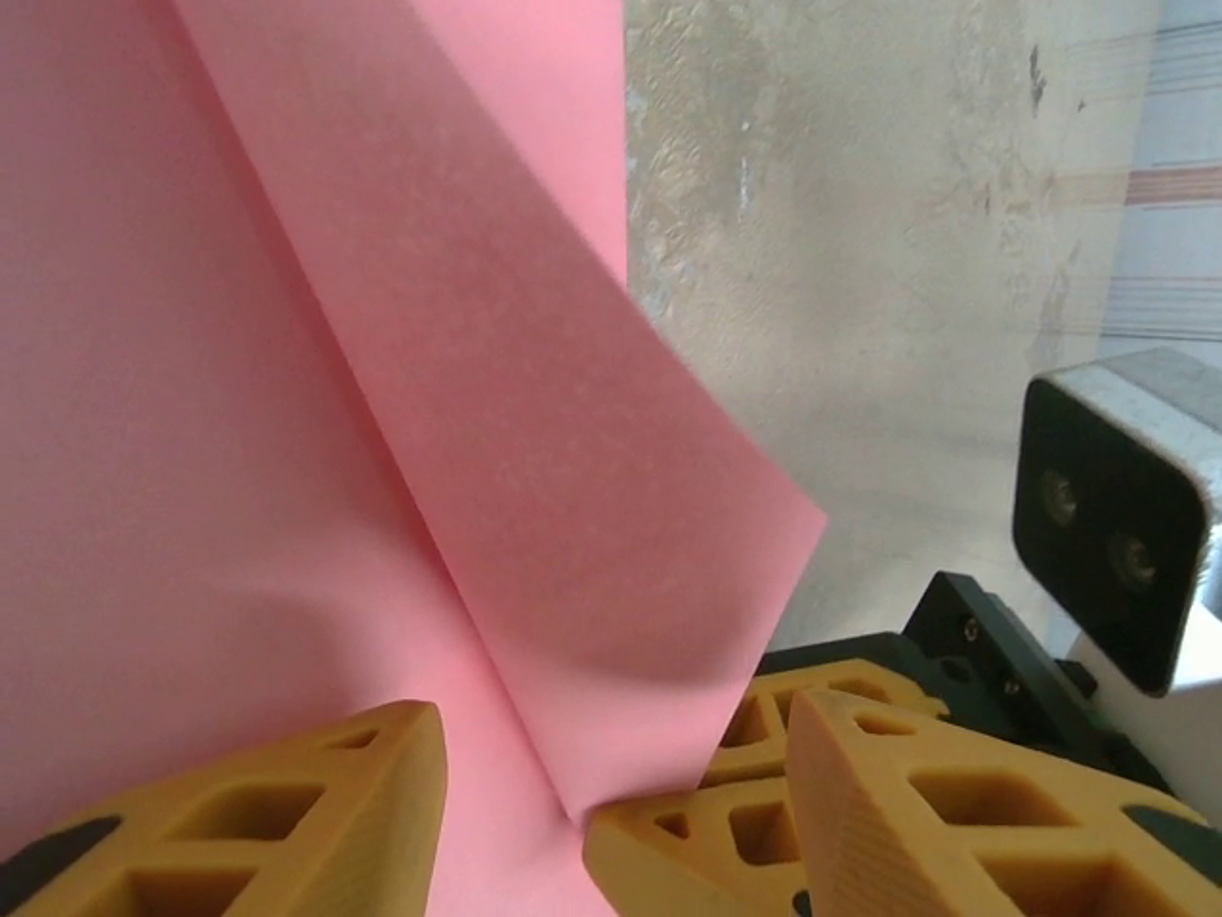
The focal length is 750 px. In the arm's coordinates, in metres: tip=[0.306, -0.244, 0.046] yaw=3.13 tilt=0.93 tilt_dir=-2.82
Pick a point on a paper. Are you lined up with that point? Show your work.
Paper: pixel (270, 423)
Spot straight below the gripper: (516, 684)
Gap right in the picture ~ -0.026 m
Gap up in the picture ~ 0.039 m
Picture right, in the arm's axes = (cos(yaw), sin(yaw)) = (cos(3.13), sin(3.13)) = (-1.000, 0.012)
Picture up, in the arm's axes = (-sin(yaw), cos(yaw)) = (-0.012, -1.000)
Move = gap right * picture right + gap up * picture up = -0.026 * (-1.000, 0.012) + 0.039 * (-0.012, -1.000) = (0.026, -0.039) m
Target = tip + move = (0.306, -0.244) + (0.026, -0.039) = (0.332, -0.283) m
Length of the move = sqrt(0.026**2 + (-0.039)**2) = 0.047 m
Lined up (within 0.02 m)? 0.047 >= 0.02, so no
